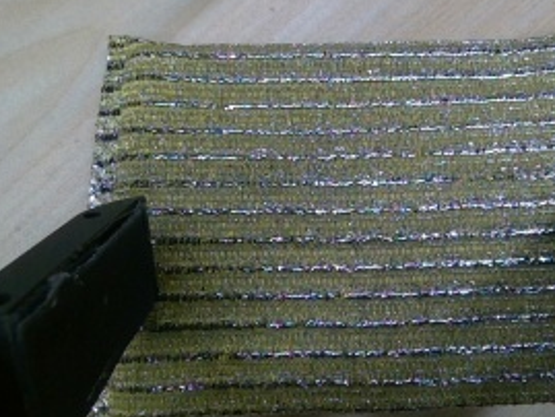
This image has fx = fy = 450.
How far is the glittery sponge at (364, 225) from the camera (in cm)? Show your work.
Real size ≈ 9.0 cm
Endpoints: (362, 45), (367, 410)
Apparent size = √((367 − 362)² + (410 − 45)²) = 365 px
Depth = focal length × real size / apparent size = 450 × 9.0 / 365 = 11.1 cm
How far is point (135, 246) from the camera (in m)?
0.081
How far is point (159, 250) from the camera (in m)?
0.103
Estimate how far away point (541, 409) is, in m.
0.109
